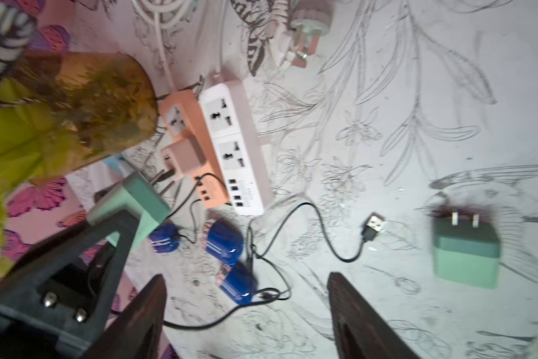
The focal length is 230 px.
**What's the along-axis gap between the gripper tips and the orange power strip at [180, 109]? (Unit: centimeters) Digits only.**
24.2

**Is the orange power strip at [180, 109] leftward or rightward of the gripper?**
left

